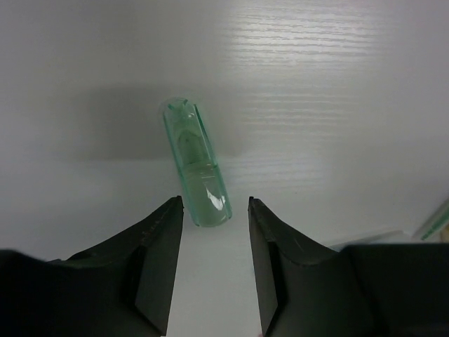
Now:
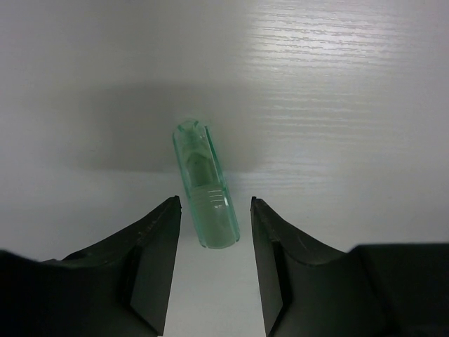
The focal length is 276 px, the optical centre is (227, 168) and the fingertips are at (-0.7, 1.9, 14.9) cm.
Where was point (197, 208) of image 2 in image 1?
[189, 186]
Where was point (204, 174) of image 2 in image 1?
[195, 151]
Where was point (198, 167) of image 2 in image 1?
[189, 144]
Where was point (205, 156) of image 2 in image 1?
[195, 133]
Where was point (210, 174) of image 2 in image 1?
[201, 151]
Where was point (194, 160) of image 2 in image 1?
[185, 137]
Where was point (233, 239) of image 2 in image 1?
[225, 217]
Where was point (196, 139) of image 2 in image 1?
[185, 116]
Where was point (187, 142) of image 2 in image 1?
[177, 120]
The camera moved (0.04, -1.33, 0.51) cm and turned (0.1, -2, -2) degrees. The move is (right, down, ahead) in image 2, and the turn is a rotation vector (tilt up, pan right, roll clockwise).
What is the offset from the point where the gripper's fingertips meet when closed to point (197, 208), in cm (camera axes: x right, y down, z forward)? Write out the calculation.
Same point in image 1: (189, 186)
Lens distortion: small
With the camera's turn undone = (189, 186) rotated by (-0.1, 2, 2) degrees = (198, 185)
Disparity in y = 185 − 208 = -23 px
Pixels from centre = 185 − 168 = 17 px
Depth = (focal length × move down − pixels from centre × move ahead) ÷ disparity = (276 × (-1.33) − 17 × 0.51) ÷ (-23) = (-367.08 − 8.67) ÷ (-23) = -375.75 ÷ (-23) = 16.3 cm
Right of the camera = (x − centre x) × depth ÷ focal length = (197 − 227) × 16.3 ÷ 276 = -1.8 cm
Down from the camera = (y − centre y) × depth ÷ focal length = (208 − 168) × 16.3 ÷ 276 = 2.4 cm
Offset = (right, down, depth) − fingertips = (-1.8, 2.4, 16.3) − (-0.7, 1.9, 14.9) = (-1.1, 0.5, 1.4) cm
Between the fingers? maybe
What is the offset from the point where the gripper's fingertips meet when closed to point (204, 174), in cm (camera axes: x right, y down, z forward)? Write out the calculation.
Same point in image 1: (195, 151)
Lens distortion: small
With the camera's turn undone = (195, 151) rotated by (-0.1, 2, 2) degrees = (205, 151)
Disparity in y = 151 − 174 = -23 px
Pixels from centre = 151 − 168 = -17 px
Depth = (focal length × move down − pixels from centre × move ahead) ÷ disparity = (276 × (-1.33) − (-17) × 0.51) ÷ (-23) = (-367.08 − (-8.67)) ÷ (-23) = -358.41 ÷ (-23) = 15.6 cm
Right of the camera = (x − centre x) × depth ÷ focal length = (204 − 227) × 15.6 ÷ 276 = -1.3 cm
Down from the camera = (y − centre y) × depth ÷ focal length = (174 − 168) × 15.6 ÷ 276 = 0.3 cm
Offset = (right, down, depth) − fingertips = (-1.3, 0.3, 15.6) − (-0.7, 1.9, 14.9) = (-0.6, -1.6, 0.7) cm
Between the fingers? no
